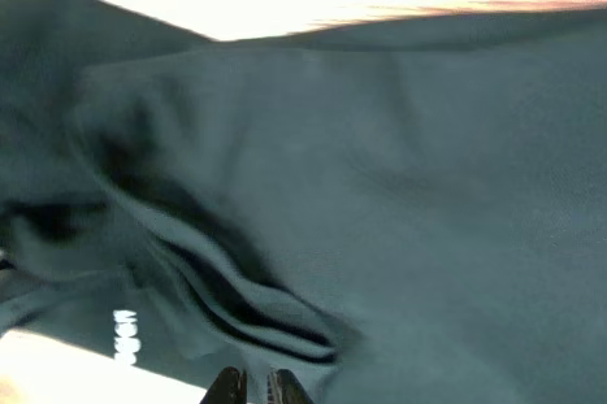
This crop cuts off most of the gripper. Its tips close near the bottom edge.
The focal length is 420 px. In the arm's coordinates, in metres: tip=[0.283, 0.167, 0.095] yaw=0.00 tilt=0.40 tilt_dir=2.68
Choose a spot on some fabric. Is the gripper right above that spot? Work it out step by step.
Fabric: pixel (354, 202)
Where the gripper would land: (339, 258)
Offset right in the image: about 0.004 m
Offset up in the image: about 0.025 m
Image right, in the arm's axes = (cos(yaw), sin(yaw)) = (cos(0.00), sin(0.00)) = (1.000, 0.000)
Image up, in the arm's axes = (-sin(yaw), cos(yaw)) = (0.000, 1.000)
Move = offset right * image right + offset up * image up = 0.004 * (1.000, 0.000) + 0.025 * (0.000, 1.000) = (0.004, 0.025) m
New position = tip + move = (0.283, 0.167) + (0.004, 0.025) = (0.287, 0.192) m
Length of the move = sqrt(0.004^2 + 0.025^2) = 0.025 m
Lined up (within 0.02 m)? 0.025 >= 0.02, so no
